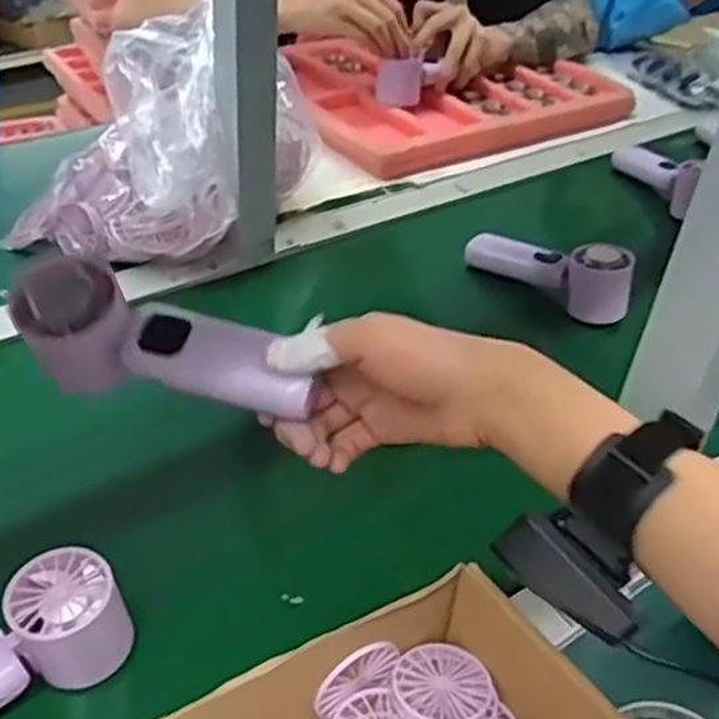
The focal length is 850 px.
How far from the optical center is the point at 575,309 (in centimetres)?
75.5

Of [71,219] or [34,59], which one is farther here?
[34,59]

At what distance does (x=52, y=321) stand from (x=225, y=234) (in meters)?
0.34

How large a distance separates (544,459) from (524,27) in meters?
0.90

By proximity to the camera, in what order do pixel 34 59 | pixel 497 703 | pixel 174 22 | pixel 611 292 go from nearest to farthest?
1. pixel 497 703
2. pixel 611 292
3. pixel 174 22
4. pixel 34 59

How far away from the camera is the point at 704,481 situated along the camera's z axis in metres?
0.35

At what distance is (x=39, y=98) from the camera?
2.00 meters

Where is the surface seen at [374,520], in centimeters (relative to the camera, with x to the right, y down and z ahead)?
(1.0, 10.1, 52.6)

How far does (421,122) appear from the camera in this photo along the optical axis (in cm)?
98.8

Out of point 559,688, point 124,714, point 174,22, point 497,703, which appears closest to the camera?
point 559,688

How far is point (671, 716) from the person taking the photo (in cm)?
44.9

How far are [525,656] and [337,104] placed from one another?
0.76 m

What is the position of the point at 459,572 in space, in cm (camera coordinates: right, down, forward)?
(5.1, 10.9, 42.9)

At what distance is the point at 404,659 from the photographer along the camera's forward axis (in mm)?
437

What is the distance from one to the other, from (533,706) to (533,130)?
73.6cm

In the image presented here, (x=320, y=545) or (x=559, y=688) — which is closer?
(x=559, y=688)

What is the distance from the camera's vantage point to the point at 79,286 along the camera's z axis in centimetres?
41.8

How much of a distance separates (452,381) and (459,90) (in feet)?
2.49

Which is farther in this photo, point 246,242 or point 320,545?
point 246,242

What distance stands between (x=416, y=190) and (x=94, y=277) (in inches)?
21.95

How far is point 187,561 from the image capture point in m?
0.56

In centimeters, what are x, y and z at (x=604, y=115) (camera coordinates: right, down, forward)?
(30.7, -30.5, 107.1)

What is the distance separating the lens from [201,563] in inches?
21.90
